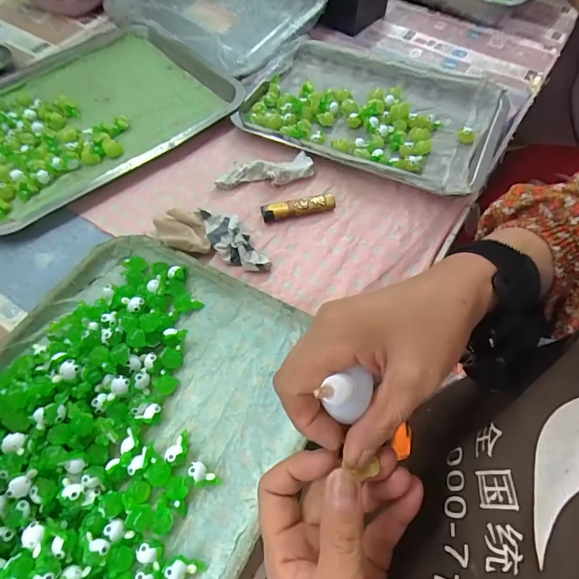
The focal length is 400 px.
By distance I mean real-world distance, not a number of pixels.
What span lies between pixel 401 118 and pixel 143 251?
0.342 metres

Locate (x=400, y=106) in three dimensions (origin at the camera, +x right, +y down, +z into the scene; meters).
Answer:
(0.137, -0.226, 0.489)

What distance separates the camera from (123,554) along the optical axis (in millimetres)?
264

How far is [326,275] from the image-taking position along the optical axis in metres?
0.394

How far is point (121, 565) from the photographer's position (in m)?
0.263

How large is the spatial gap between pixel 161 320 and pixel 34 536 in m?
0.168

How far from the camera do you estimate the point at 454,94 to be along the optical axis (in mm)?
504

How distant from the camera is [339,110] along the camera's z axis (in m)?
0.501

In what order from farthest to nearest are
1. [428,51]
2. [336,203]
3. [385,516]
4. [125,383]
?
[428,51] → [336,203] → [125,383] → [385,516]

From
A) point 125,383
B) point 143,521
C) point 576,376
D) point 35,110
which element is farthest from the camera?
point 35,110

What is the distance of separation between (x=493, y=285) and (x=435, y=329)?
0.180ft

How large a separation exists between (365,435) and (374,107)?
15.81 inches

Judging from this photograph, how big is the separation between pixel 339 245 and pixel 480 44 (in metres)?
0.420

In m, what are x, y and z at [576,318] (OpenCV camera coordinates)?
(0.201, 0.020, 0.277)

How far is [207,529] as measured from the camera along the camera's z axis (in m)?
0.279

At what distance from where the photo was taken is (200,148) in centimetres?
47.6

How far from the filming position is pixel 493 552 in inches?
8.68

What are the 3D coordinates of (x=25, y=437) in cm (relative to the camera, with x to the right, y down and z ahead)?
(-19.4, 10.8, 29.0)

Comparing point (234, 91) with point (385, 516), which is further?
point (234, 91)

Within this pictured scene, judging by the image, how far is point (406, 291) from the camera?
9.02 inches

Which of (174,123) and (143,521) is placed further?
(174,123)

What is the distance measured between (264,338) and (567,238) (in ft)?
0.788
